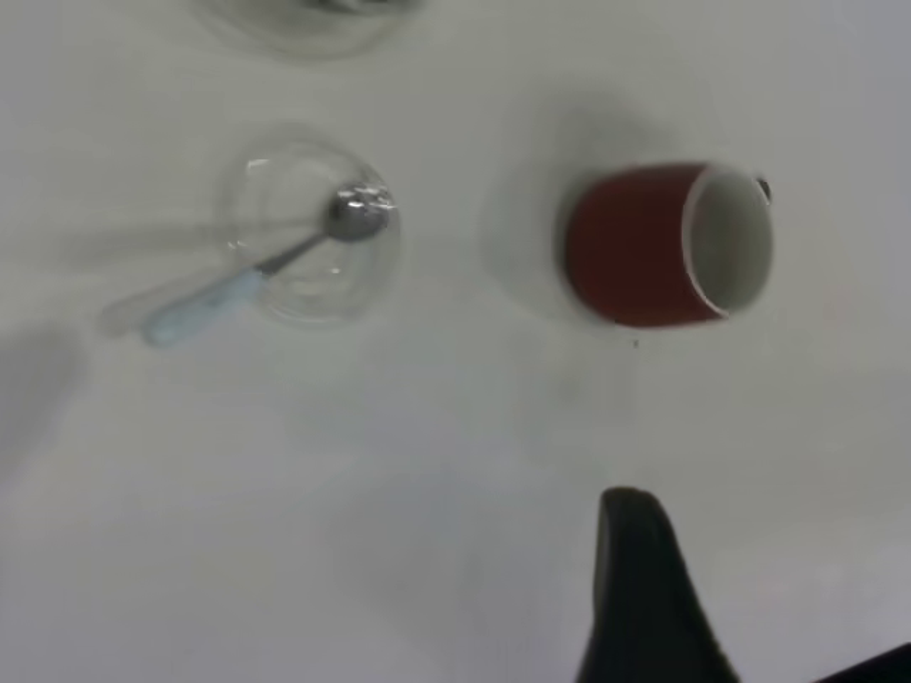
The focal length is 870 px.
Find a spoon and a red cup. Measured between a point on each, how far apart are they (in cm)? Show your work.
Spoon: at (242, 285), depth ≈ 38.9 cm
Red cup: at (655, 246), depth ≈ 44.9 cm
Offset in the image plane ≈ 19.8 cm
Depth offset = 44.9 − 38.9 = 6.0 cm
Distance = √(offset in the image plane² + depth offset²) = √(19.8² + 6.0²) = 20.7 cm
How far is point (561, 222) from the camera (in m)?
0.505
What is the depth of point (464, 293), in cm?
46.4
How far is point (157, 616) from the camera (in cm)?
36.9
